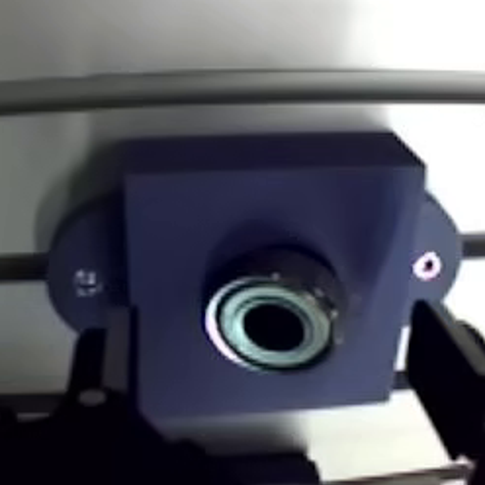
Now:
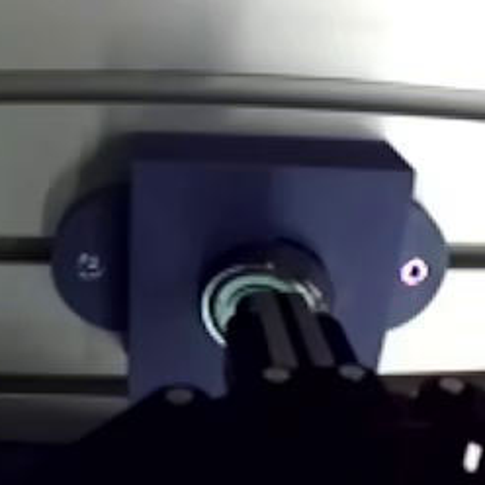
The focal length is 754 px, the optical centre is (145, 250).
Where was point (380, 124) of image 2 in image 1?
[385, 113]
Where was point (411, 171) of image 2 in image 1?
[421, 165]
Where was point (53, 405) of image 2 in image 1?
hidden
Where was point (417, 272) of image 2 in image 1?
[431, 266]
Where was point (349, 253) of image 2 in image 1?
[360, 254]
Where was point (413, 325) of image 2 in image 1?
hidden
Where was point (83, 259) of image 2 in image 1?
[79, 275]
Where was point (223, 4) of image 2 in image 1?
out of view
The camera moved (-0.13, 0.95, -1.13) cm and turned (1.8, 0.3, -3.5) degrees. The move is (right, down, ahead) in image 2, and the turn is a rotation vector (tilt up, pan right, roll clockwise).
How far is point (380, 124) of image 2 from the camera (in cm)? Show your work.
Same point in image 1: (385, 113)
Lens distortion: too large to triangulate
Estimated depth ≈ 20.7 cm
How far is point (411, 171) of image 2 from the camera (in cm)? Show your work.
Same point in image 1: (421, 165)
Lens distortion: too large to triangulate
Estimated depth ≈ 18.9 cm
